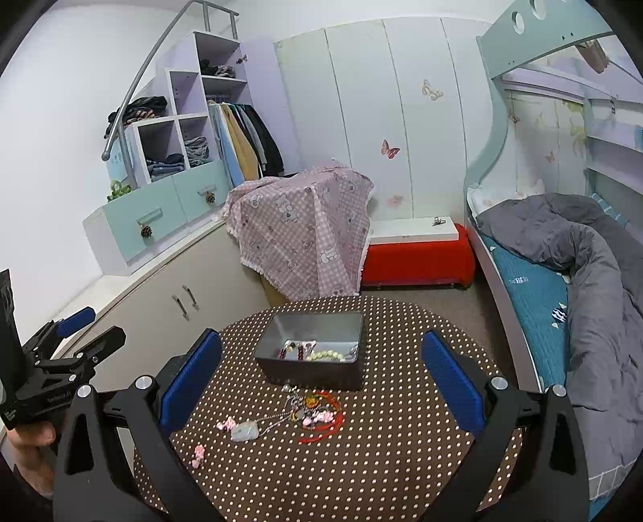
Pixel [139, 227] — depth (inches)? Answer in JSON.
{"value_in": 30.6}
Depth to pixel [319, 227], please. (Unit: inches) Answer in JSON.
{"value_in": 40.4}
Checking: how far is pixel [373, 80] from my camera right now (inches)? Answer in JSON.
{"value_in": 48.8}
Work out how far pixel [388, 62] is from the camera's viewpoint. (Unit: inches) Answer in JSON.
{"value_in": 45.0}
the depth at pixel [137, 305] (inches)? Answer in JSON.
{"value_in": 26.7}
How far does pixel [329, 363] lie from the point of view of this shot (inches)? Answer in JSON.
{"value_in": 10.9}
